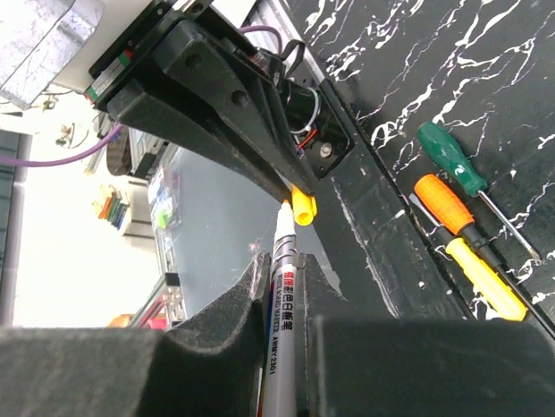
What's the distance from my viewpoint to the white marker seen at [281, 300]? 0.117 m
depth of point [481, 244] 0.312 m
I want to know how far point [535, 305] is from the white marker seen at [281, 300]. 0.266 m
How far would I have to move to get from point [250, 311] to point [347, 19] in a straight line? 0.519 m
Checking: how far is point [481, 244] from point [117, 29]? 0.297 m
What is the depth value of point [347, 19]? 0.516 m
